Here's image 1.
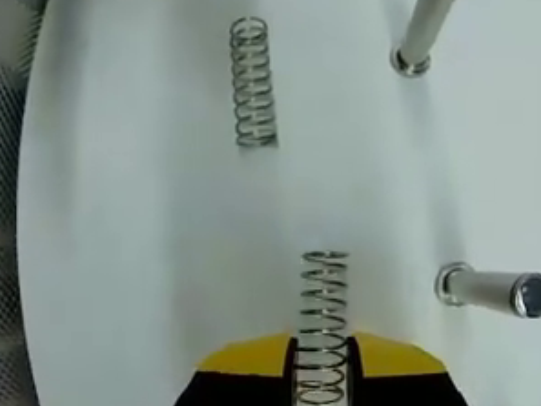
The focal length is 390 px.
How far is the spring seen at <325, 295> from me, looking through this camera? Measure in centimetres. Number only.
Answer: 13.7
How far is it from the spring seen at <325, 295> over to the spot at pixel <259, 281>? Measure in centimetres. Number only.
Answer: 2.4
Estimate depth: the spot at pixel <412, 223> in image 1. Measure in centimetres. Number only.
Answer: 13.7
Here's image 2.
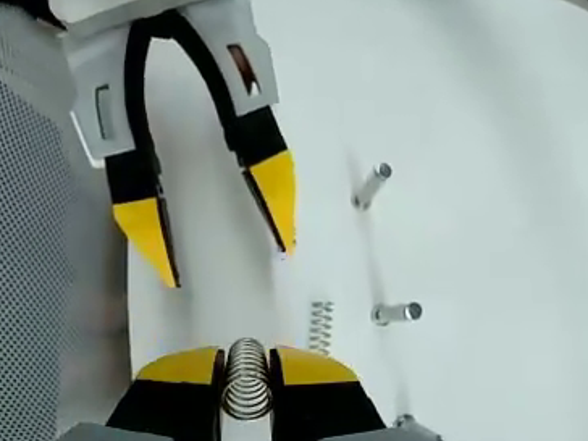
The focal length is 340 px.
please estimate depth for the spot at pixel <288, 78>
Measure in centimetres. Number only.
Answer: 31.2
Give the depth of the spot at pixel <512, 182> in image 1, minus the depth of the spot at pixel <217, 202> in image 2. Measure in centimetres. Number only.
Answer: -13.2
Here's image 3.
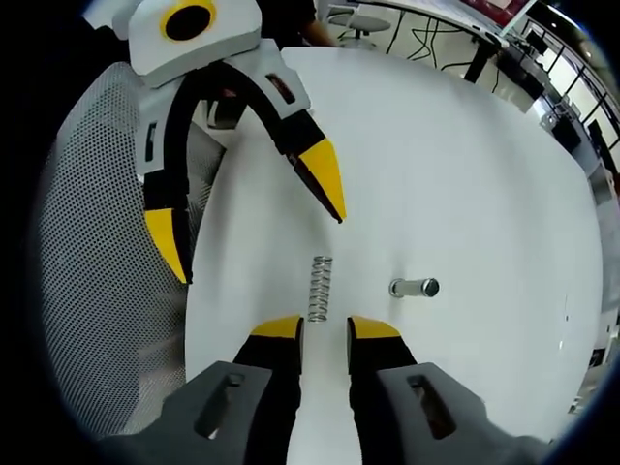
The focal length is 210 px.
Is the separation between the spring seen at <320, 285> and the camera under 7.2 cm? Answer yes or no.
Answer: No
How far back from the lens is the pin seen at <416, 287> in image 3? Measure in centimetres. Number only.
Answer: 11.6
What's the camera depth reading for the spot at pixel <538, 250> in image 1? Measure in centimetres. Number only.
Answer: 12.9
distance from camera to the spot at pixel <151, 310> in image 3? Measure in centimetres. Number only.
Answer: 14.5
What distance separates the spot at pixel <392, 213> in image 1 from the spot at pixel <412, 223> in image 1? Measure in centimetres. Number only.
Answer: 0.8
